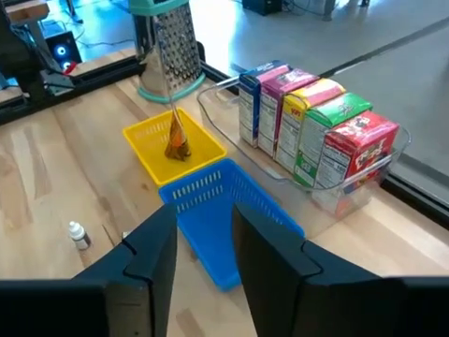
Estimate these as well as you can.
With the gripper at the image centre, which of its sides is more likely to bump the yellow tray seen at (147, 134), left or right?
Left.

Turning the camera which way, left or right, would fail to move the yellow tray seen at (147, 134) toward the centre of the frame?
Right.

